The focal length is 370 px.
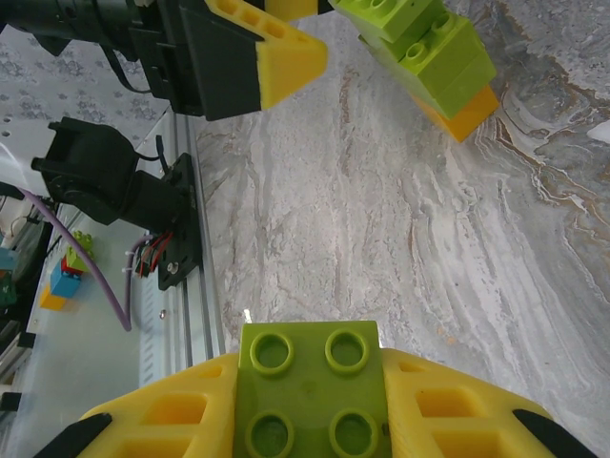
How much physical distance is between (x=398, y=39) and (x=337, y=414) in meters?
0.161

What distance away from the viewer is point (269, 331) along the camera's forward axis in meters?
0.081

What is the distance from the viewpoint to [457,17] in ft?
0.543

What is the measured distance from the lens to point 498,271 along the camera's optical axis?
0.189 m

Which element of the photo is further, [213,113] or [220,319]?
[220,319]

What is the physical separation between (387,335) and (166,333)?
0.261 metres

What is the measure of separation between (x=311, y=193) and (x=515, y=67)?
0.545 feet

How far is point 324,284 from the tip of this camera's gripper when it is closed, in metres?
0.171

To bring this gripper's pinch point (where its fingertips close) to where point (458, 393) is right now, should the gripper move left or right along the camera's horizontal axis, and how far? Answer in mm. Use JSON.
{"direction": "right", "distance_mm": 27}

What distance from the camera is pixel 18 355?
0.696 m

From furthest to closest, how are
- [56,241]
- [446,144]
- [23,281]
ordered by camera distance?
[23,281] → [56,241] → [446,144]

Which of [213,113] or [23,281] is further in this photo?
[23,281]

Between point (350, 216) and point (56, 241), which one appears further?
point (56, 241)

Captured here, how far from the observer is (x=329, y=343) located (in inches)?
3.09

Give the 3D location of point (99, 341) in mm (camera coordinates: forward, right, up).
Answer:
(495, -277, -150)

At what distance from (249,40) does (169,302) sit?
12.60 inches

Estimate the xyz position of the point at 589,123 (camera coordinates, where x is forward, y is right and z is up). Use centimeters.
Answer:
(18.5, 14.2, 5.3)

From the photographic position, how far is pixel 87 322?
551 mm

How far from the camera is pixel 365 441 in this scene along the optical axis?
0.063m

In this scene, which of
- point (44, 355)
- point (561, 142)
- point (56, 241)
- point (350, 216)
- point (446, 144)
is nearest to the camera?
point (561, 142)

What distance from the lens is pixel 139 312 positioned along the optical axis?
0.446 metres

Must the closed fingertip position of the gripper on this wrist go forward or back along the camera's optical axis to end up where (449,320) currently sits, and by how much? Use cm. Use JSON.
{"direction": "forward", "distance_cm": 10.3}

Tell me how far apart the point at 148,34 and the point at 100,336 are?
1.461 feet

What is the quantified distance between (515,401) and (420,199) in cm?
18.2

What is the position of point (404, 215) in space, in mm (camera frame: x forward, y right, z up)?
(241, 64, 9)

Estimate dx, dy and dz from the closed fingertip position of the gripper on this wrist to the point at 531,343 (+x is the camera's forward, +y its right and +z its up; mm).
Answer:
(74, 101, -16)

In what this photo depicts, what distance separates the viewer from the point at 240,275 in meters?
0.336
